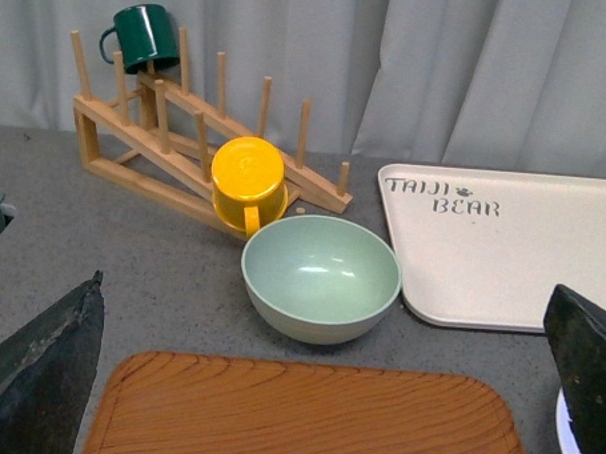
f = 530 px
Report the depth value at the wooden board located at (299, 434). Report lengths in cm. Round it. 38 centimetres.
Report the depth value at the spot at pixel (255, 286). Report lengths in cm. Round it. 46 centimetres.
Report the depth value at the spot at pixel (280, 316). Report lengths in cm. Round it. 41 centimetres.
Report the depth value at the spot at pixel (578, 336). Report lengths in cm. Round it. 9 centimetres.
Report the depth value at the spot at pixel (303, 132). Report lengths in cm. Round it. 62 centimetres.
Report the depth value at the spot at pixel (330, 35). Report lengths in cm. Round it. 63 centimetres.
